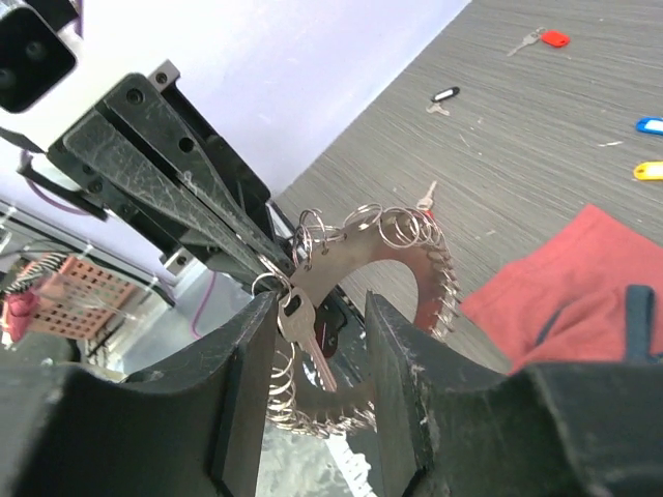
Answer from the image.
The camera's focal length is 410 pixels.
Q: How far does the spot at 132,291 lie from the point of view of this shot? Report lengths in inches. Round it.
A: Maybe 37 in.
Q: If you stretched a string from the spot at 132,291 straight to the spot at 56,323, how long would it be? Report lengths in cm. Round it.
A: They're about 18 cm apart.
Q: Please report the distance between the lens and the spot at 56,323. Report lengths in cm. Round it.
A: That's 91 cm.
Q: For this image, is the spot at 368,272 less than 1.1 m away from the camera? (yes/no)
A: yes
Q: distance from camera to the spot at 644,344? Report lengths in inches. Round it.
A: It's about 14 in away.
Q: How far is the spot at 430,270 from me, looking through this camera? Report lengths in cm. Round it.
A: 22 cm.
